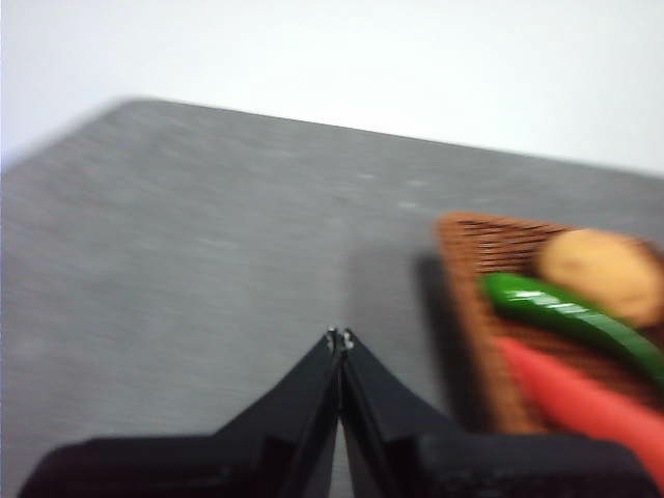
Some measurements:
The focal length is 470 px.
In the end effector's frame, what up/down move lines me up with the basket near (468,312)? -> down by 2.4 inches
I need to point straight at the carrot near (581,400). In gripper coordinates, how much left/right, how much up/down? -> right by 5.3 inches and down by 3.9 inches
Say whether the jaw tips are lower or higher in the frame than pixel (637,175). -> lower
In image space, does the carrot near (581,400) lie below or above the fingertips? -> below
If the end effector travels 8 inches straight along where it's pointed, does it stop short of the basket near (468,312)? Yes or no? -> no
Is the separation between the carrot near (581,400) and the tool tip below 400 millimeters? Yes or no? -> yes
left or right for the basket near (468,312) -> right
